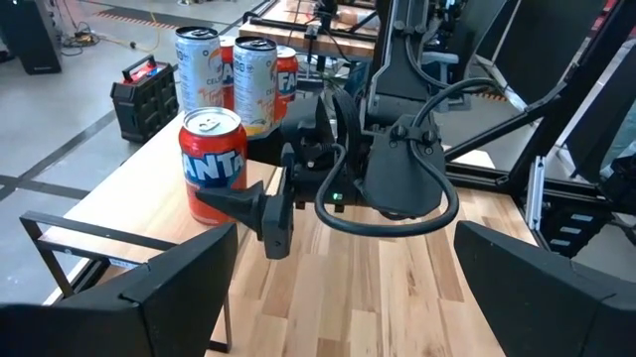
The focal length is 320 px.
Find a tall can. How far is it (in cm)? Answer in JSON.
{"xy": [197, 46], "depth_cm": 40.3}
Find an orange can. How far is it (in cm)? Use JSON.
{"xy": [288, 62], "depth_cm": 49.1}
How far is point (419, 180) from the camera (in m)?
0.241
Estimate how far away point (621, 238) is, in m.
2.035
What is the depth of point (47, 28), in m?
2.634
